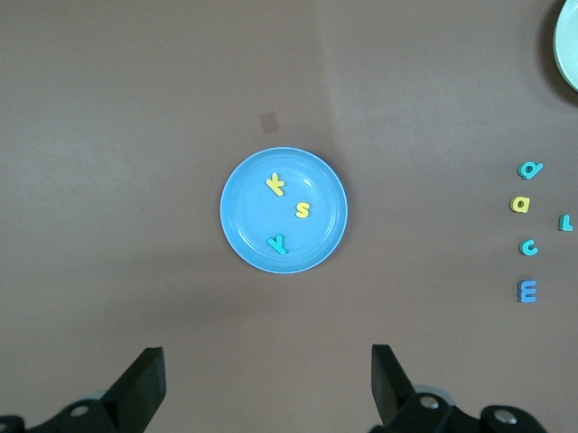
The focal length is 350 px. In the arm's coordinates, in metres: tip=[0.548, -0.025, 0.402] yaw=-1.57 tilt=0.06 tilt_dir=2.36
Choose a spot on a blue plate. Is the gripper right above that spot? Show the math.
Blue plate: pixel (282, 234)
Where the gripper would land: (295, 226)
Gap right in the image ≈ -0.022 m
Gap up in the image ≈ -0.012 m
Image right, in the arm's axes = (cos(yaw), sin(yaw)) = (cos(-1.57), sin(-1.57)) = (0.001, -1.000)
Image up, in the arm's axes = (-sin(yaw), cos(yaw)) = (1.000, 0.001)
Move = gap right × image right + gap up × image up = -0.022 × (0.001, -1.000) + (-0.012) × (1.000, 0.001) = (-0.012, 0.022) m
Target = tip + move = (0.548, -0.025) + (-0.012, 0.022) = (0.536, -0.003) m
Length of the move = √((-0.012)² + 0.022²) = 0.025 m
Lined up (within 0.02 m)? 0.025 ≥ 0.02, so no
